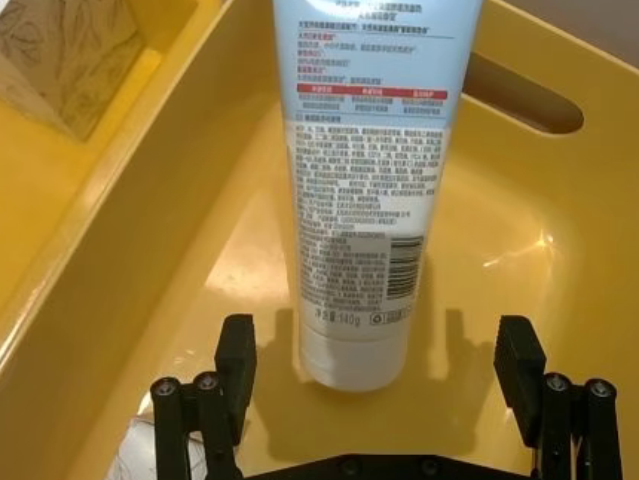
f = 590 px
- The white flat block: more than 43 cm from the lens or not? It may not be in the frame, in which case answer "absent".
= absent
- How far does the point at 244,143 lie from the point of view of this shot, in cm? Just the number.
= 28.9
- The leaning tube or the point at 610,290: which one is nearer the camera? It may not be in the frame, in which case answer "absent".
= leaning tube
